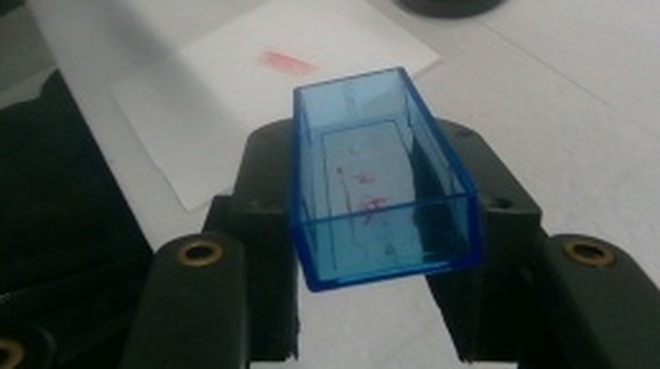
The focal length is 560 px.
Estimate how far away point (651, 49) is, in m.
0.264
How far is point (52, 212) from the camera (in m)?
0.262
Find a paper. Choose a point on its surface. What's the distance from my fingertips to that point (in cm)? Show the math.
Where the fingertips would meet: at (353, 166), depth ≈ 11.2 cm
Paper: at (317, 36), depth ≈ 30.6 cm
Forward = object depth - fingertip depth = 30.6 - 11.2 = 19.4 cm
Right of the fingertips ≈ -0.5 cm
Down from the fingertips ≈ -6.0 cm
Total distance = sqrt(forward^2 + right^2 + down^2) = sqrt(19.4^2 + (-0.5)^2 + (-6.0)^2) = 20.3 cm
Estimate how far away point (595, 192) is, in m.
0.221
